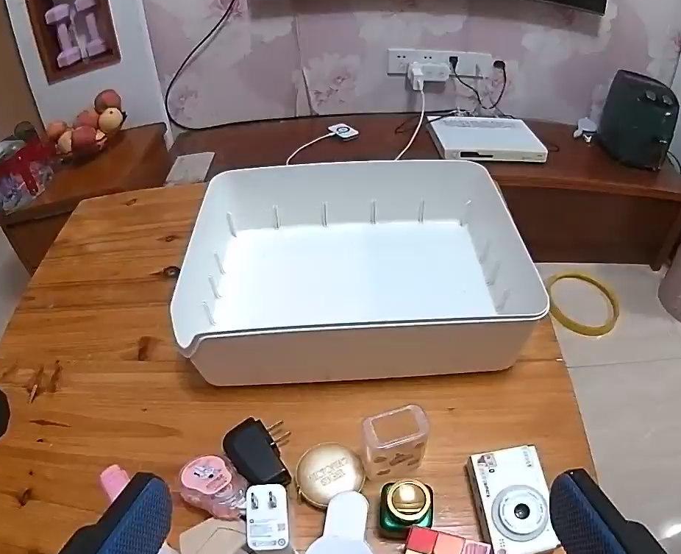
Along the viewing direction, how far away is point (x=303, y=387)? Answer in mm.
391 millimetres
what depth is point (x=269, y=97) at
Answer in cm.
141 centimetres
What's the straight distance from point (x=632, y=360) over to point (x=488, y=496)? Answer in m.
1.14 metres
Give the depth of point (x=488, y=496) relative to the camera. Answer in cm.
29 centimetres
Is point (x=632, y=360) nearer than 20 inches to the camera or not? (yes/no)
No
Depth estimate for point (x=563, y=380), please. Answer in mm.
382 millimetres
